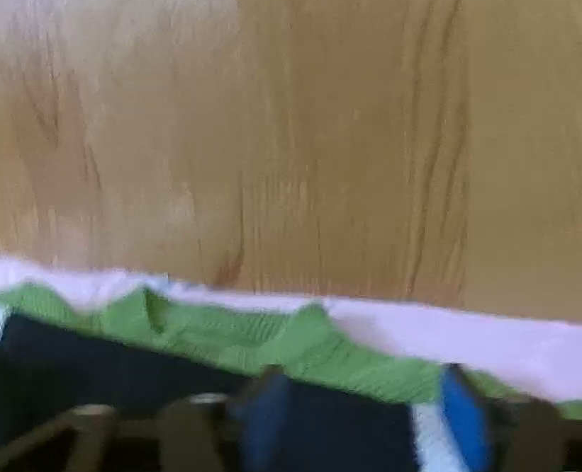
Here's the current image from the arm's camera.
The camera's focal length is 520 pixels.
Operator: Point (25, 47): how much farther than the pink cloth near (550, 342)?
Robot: 4.8 centimetres
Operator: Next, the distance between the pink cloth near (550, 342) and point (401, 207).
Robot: 10.3 centimetres
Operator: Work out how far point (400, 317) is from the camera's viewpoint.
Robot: 27.1 centimetres
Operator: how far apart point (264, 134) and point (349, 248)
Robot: 7.2 centimetres
